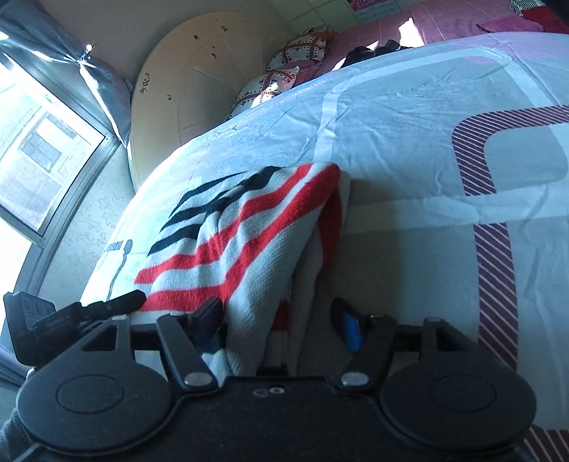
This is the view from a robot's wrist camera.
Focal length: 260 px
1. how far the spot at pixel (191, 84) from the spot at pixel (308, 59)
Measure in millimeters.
730 mm
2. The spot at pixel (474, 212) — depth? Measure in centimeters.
14.3 cm
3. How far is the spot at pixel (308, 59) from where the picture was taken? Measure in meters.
1.343 m
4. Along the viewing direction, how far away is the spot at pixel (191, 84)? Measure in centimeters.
114.2 cm
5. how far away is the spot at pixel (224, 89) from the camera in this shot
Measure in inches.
51.2 in
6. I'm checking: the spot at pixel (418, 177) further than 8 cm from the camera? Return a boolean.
True
